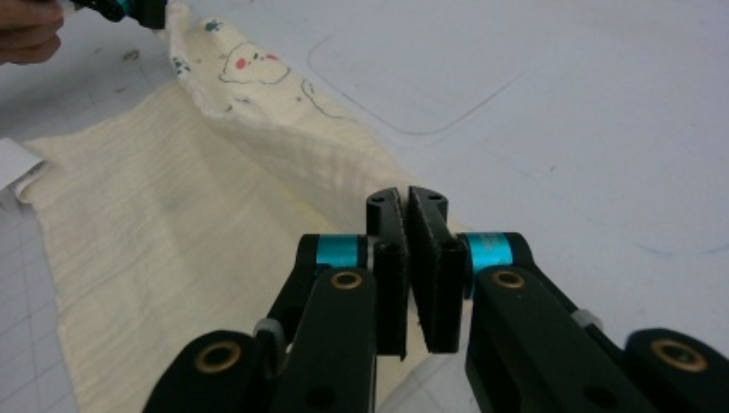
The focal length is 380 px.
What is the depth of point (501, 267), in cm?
7.3
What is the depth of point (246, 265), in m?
0.191
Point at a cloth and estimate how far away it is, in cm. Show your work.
Pixel: (177, 198)
Edge pixels: (58, 322), (305, 81)
Apparent span = sqrt((305 - 58)^2 + (322 - 81)^2) = 345 px
Physical span: about 19.8 cm
Distance = focal length * physical span / apparent span = 380 * 19.8 / 345 = 21.8 cm
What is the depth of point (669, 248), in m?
0.155
